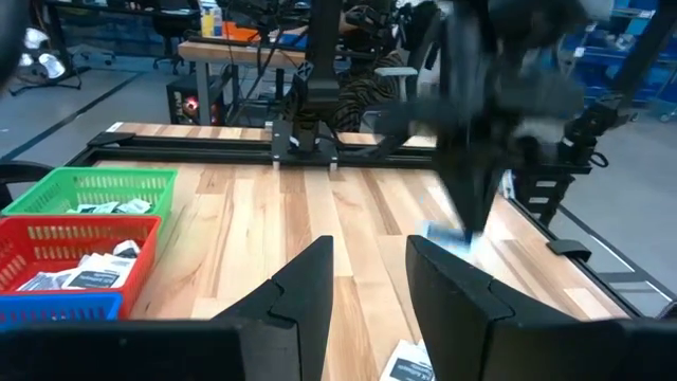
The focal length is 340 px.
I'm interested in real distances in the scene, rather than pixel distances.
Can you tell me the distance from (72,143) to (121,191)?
2589mm

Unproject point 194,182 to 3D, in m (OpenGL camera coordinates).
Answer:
(-0.242, 0.019, -0.564)

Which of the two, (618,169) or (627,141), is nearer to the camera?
(618,169)

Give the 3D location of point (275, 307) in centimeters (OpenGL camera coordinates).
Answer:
(-1.2, -2.1, -6.2)

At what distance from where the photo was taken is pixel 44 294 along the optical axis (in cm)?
27.6

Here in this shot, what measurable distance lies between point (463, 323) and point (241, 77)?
326.7 centimetres

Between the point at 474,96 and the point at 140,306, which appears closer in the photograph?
the point at 474,96

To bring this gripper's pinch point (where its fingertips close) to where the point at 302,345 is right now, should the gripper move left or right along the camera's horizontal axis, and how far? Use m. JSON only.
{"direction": "left", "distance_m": 0.017}

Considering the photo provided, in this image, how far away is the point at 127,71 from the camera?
4.179 m

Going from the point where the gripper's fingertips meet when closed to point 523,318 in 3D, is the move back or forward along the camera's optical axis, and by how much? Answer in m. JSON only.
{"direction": "back", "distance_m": 0.051}

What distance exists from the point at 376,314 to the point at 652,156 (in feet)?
14.820

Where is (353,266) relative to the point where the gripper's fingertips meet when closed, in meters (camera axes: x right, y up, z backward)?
(0.006, -0.071, -0.320)

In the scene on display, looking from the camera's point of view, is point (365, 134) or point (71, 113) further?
point (71, 113)

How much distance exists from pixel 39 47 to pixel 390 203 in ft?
14.151

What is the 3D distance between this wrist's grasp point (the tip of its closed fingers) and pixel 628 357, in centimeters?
7.7

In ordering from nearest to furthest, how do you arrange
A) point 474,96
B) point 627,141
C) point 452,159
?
1. point 474,96
2. point 452,159
3. point 627,141

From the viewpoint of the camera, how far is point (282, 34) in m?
1.793

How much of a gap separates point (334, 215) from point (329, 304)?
1.415ft

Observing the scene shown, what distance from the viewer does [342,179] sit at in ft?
2.051

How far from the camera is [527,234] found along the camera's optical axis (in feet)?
1.739

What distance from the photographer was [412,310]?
0.376 m

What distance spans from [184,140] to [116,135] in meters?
0.118

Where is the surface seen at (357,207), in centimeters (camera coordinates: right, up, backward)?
(2.6, -2.2, -54.7)

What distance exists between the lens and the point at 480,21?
25.0 centimetres

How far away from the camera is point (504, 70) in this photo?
257mm

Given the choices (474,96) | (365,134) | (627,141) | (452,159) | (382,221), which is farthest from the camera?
(627,141)

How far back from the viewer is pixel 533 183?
2.438 ft
